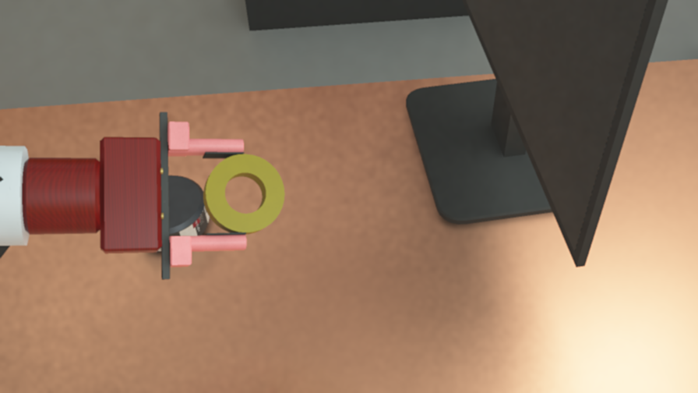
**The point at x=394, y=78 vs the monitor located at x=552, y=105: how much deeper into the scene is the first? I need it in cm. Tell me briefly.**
Just about 135.9 cm.

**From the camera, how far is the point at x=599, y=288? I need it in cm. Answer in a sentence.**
The camera is 80.6 cm from the point at x=599, y=288.

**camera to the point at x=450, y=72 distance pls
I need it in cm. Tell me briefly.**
207.6 cm or so.

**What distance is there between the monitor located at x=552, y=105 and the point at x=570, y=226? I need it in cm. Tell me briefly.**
Approximately 10.7 cm.

